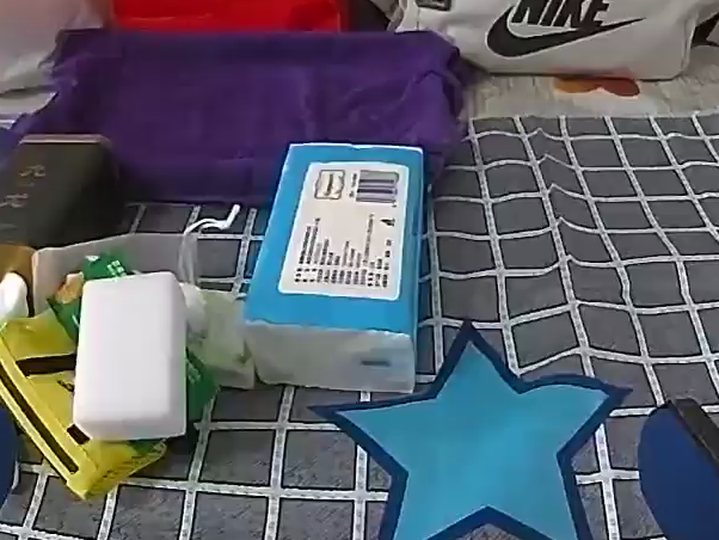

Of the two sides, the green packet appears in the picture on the left.
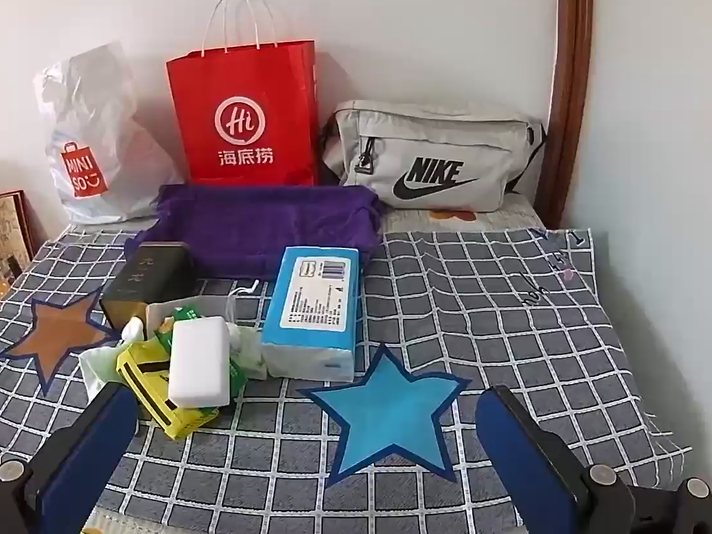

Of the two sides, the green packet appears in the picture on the left.
